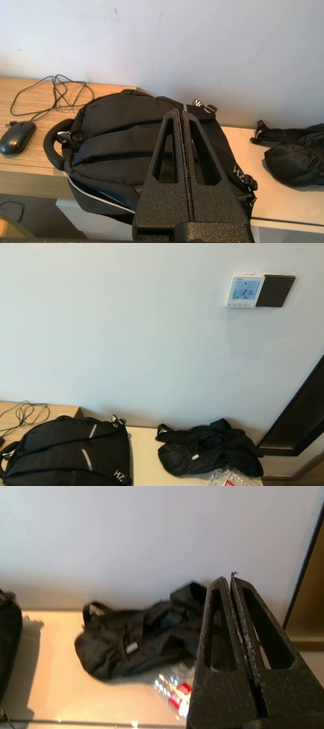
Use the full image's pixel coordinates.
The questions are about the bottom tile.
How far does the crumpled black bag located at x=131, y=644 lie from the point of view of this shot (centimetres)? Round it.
~70 centimetres.
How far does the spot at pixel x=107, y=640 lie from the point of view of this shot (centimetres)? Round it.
~73 centimetres.
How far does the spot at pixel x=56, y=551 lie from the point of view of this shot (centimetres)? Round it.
~74 centimetres.
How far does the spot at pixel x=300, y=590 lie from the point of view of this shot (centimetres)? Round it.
~73 centimetres.
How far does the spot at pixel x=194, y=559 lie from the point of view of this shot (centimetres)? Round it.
~69 centimetres.
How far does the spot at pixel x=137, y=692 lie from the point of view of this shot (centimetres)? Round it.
~72 centimetres.
